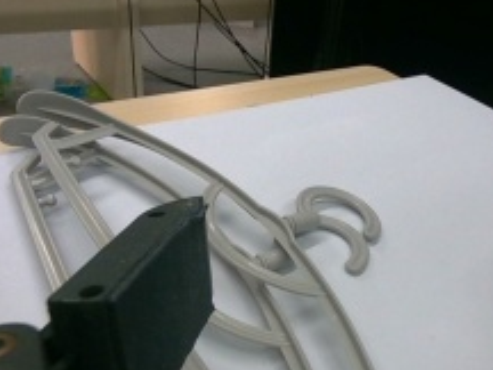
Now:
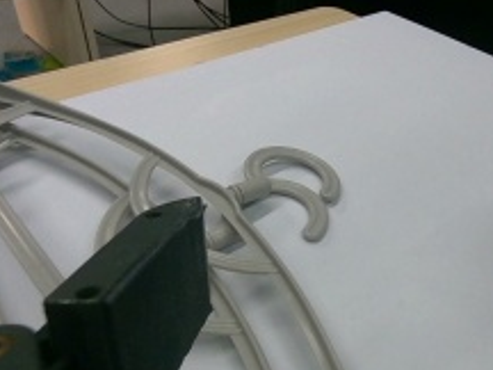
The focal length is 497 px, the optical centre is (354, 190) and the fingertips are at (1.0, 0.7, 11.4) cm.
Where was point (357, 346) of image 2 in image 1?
[394, 368]
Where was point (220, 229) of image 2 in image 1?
[275, 253]
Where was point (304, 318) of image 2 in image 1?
[346, 337]
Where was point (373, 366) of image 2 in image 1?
out of view
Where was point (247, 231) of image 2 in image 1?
[299, 257]
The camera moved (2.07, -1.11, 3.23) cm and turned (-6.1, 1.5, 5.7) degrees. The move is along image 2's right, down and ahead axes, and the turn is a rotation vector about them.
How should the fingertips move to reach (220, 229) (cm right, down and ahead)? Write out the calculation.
In image 1: (275, 253)
Lens distortion: small
With the camera's turn undone = (275, 253) rotated by (6.1, -1.5, -5.7) degrees = (266, 208)
Parallax in x = 266 - 220 = 46 px
Pixels from centre = 266 - 354 = -88 px
Depth = (focal length × move right - pixels from centre × move ahead) / parallax = (497 × 2.07 - (-88) × 3.23) / 46 = (1028.79 - (-284.24)) / 46 = 1313.03 / 46 = 28.5 cm
Right of the camera = (x - centre x) × depth / focal length = (220 - 354) × 28.5 / 497 = -7.7 cm
Down from the camera = (y - centre y) × depth / focal length = (229 - 190) × 28.5 / 497 = 2.2 cm
From the fingertips = (right, down, depth) - fingertips = (-7.7, 2.2, 28.5) - (1.0, 0.7, 11.4) = (-8.7, 1.5, 17.1) cm
If I closed now, would that point be between the fingertips? no
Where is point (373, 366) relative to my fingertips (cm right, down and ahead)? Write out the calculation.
In image 1: out of view, so can't triangulate
Depth by eye ≈ 24.1 cm
Right of the camera = (x - centre x) × depth / focal length = (373 - 354) × 24.1 / 497 = 0.9 cm
Down from the camera = (y - centre y) × depth / focal length = (366 - 190) × 24.1 / 497 = 8.5 cm
From the fingertips = (right, down, depth) - fingertips = (0.9, 8.5, 24.1) - (1.0, 0.7, 11.4) = (-0.1, 7.8, 12.7) cm
If I closed now, would that point be between the fingertips? no
